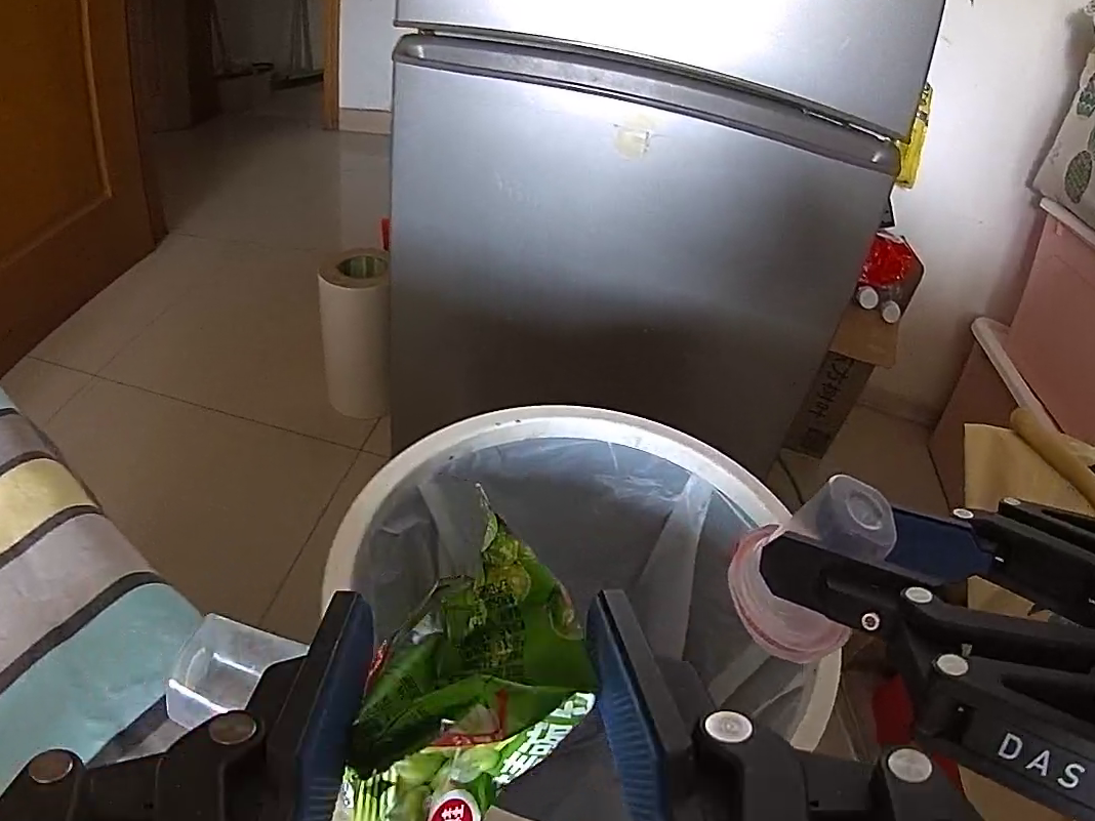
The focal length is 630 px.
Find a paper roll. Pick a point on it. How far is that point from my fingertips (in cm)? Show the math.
Where the fingertips would meet: at (482, 607), depth ≈ 13.1 cm
Paper roll: at (353, 332), depth ≈ 89.8 cm
Forward = object depth - fingertip depth = 89.8 - 13.1 = 76.7 cm
Right of the fingertips ≈ -19.0 cm
Down from the fingertips ≈ -19.6 cm
Distance = sqrt(forward^2 + right^2 + down^2) = sqrt(76.7^2 + (-19.0)^2 + (-19.6)^2) = 81.4 cm
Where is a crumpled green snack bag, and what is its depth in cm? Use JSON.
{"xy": [471, 691], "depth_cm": 10.6}
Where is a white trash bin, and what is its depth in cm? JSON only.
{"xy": [389, 486], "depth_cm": 30.3}
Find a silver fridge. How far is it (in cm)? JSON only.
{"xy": [645, 158], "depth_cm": 49.8}
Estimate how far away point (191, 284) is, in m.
1.307
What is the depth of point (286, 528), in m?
0.854
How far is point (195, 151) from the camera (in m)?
2.039
